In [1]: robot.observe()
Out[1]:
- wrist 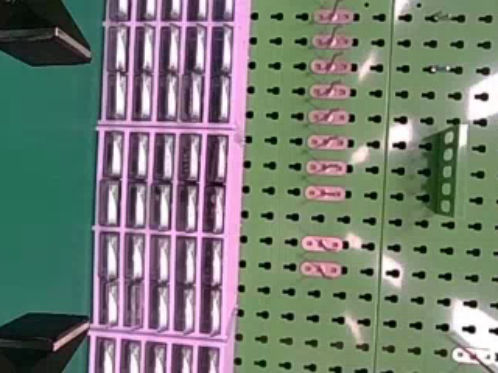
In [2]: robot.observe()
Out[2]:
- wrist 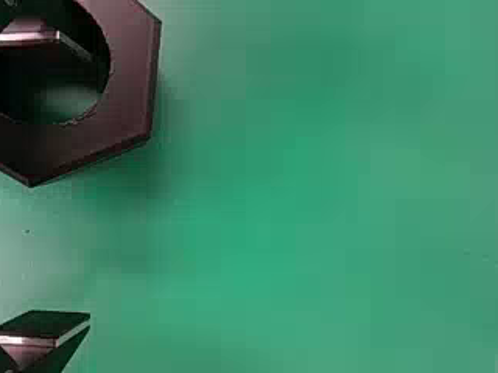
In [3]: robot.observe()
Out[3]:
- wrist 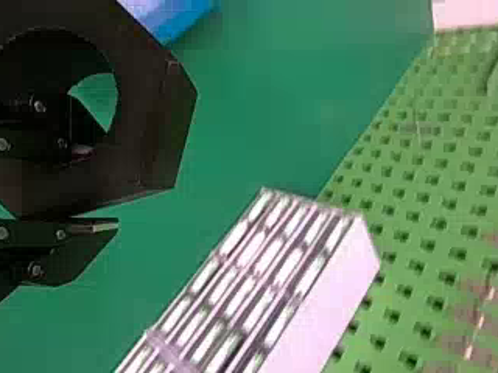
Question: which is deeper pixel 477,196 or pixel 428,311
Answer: pixel 477,196

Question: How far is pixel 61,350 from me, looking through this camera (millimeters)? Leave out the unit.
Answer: 479

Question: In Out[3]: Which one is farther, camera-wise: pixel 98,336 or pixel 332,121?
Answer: pixel 332,121

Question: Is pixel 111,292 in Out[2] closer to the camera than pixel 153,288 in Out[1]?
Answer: yes

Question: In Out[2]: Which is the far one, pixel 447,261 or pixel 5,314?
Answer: pixel 447,261

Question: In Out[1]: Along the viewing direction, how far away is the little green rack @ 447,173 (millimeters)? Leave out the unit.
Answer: 594

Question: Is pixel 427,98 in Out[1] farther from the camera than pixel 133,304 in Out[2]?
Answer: yes

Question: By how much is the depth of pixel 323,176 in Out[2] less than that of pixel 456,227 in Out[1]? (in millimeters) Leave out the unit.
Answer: 366

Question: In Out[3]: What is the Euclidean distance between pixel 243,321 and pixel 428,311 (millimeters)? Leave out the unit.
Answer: 294

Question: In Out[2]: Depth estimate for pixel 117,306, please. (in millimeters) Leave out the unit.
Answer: 240

